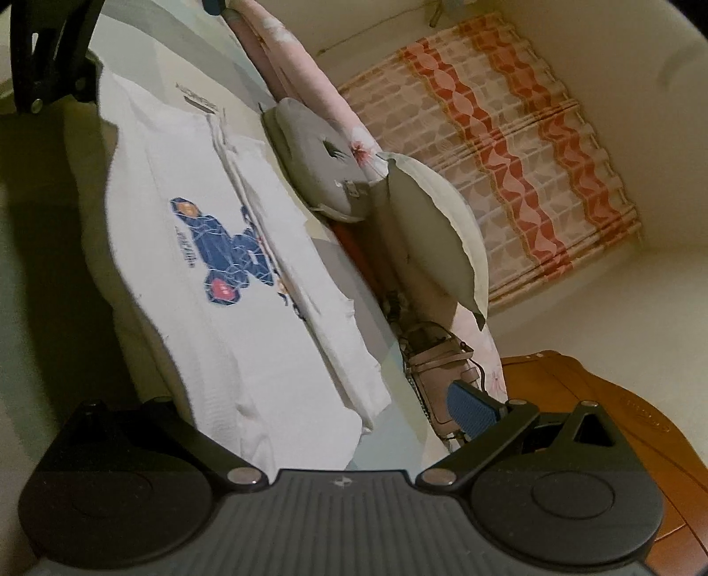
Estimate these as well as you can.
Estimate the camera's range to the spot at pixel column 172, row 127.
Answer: Approx. 26.8 cm.
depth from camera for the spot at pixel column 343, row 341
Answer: Approx. 41.3 cm.
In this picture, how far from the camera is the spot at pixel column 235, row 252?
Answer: Approx. 28.5 cm.
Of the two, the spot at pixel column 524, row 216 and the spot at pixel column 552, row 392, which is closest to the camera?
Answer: The spot at pixel column 552, row 392.
